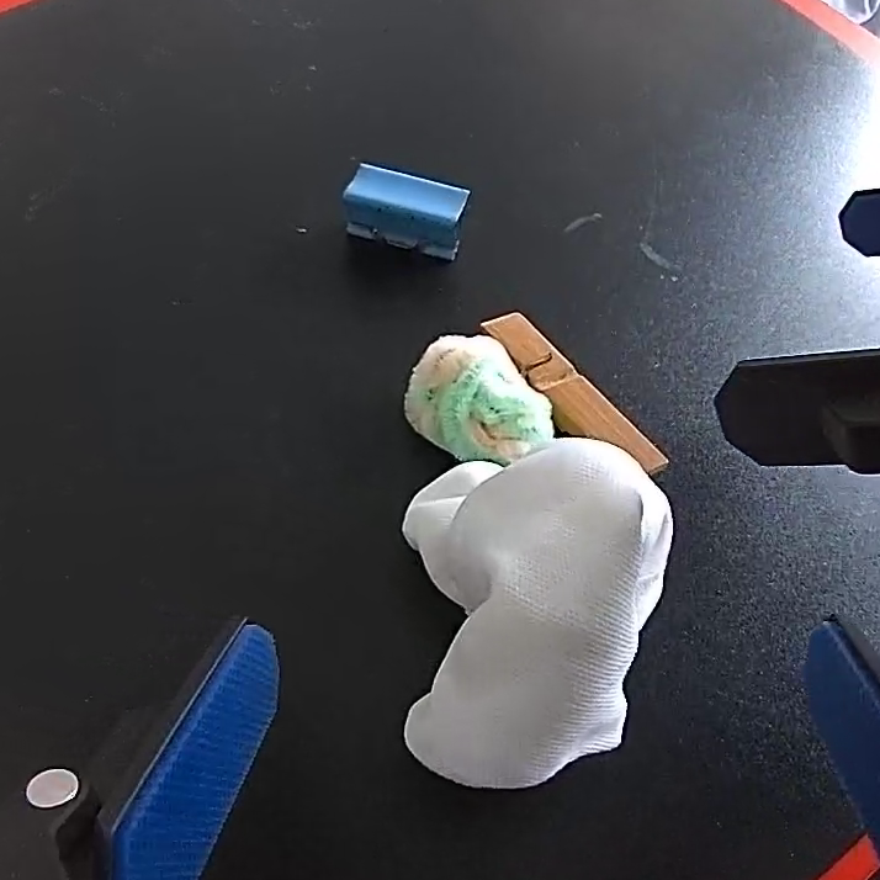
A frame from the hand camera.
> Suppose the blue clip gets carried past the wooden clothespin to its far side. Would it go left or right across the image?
Right.
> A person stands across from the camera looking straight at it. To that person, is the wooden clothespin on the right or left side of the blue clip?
Left.
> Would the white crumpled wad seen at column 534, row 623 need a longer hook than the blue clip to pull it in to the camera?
No.
